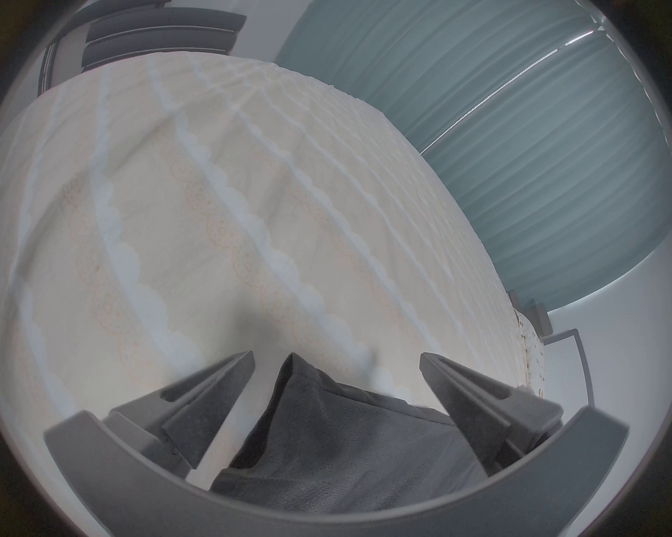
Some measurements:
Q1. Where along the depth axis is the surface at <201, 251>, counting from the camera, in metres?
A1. 0.089

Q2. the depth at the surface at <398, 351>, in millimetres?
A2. 146

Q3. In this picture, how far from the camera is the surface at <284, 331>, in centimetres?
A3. 10.0

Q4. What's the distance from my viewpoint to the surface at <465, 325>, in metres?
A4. 0.258

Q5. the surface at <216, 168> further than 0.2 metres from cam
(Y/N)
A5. N

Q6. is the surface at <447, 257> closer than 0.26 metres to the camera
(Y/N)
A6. N

